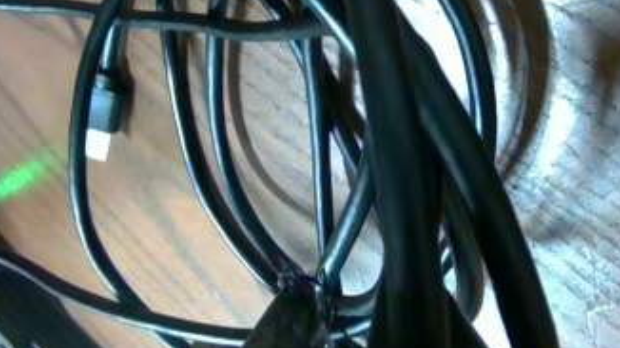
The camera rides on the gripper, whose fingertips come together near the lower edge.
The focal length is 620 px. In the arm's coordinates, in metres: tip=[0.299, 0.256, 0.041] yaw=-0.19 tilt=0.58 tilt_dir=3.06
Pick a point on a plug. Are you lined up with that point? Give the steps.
Plug: pixel (111, 90)
Going straight down, the gripper lands at: (481, 171)
Gap right in the image: about -0.125 m
Gap up in the image: about -0.015 m (measured in the arm's xy plane; from this camera angle, the point appears above the landing spot)
Image right, in the arm's axes = (cos(yaw), sin(yaw)) = (cos(-0.19), sin(-0.19)) = (0.982, -0.189)
Image up, in the arm's axes = (-sin(yaw), cos(yaw)) = (0.189, 0.982)
Move = gap right * image right + gap up * image up = -0.125 * (0.982, -0.189) + (-0.015) * (0.189, 0.982) = (-0.126, 0.009) m
New position = tip + move = (0.299, 0.256) + (-0.126, 0.009) = (0.173, 0.265) m
Distance to move = sqrt((-0.126)^2 + 0.009^2) = 0.126 m
Lined up (within 0.02 m)? 0.126 >= 0.02, so no
